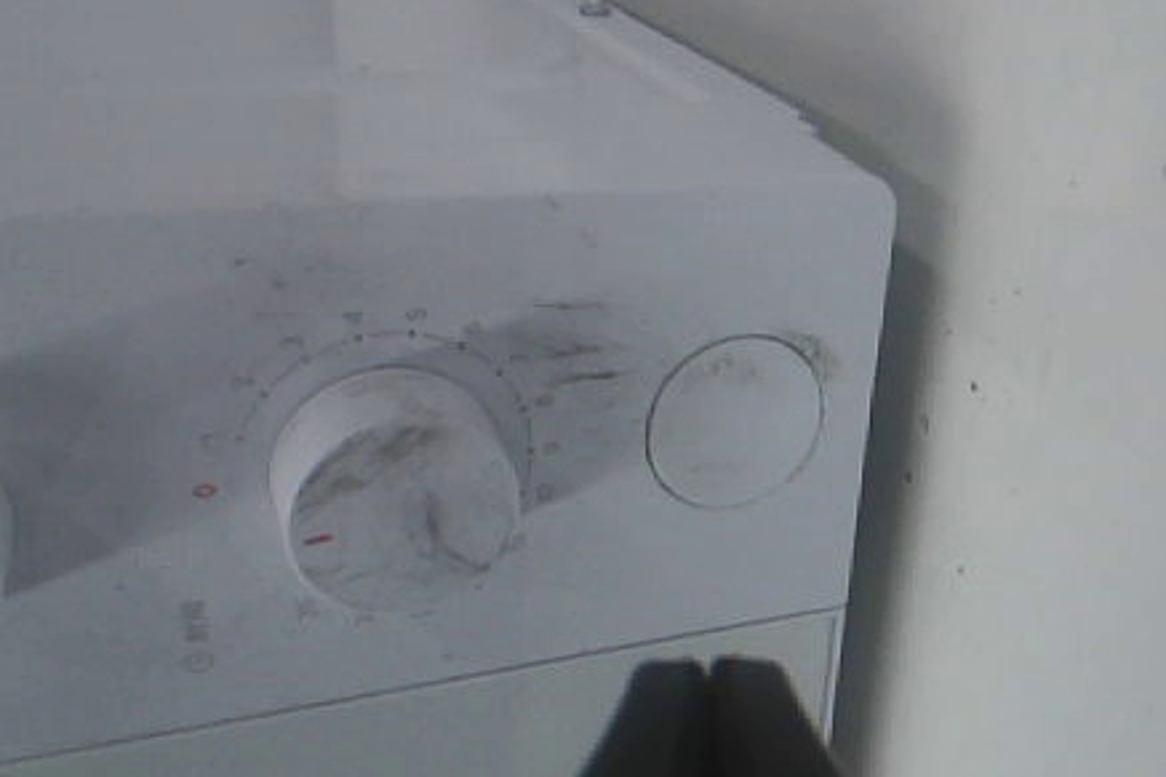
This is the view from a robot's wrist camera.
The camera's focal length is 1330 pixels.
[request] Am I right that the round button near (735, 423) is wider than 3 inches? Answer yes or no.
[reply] No.
